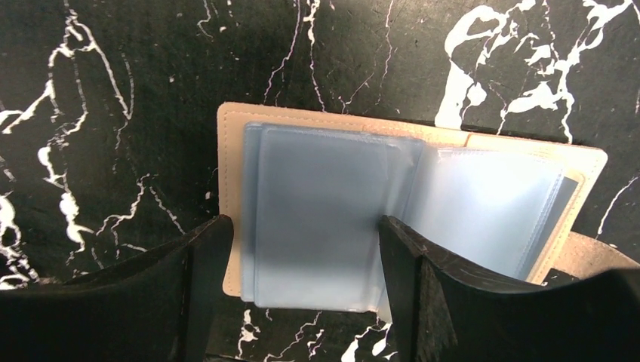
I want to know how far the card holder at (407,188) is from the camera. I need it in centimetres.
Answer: Roughly 14.5 cm
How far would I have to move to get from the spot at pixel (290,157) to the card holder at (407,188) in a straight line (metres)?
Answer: Roughly 0.053 m
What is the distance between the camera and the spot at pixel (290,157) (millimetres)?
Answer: Roughly 138 mm
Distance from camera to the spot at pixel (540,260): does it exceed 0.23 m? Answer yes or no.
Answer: No
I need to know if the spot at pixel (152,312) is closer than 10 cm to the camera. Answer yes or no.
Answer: Yes
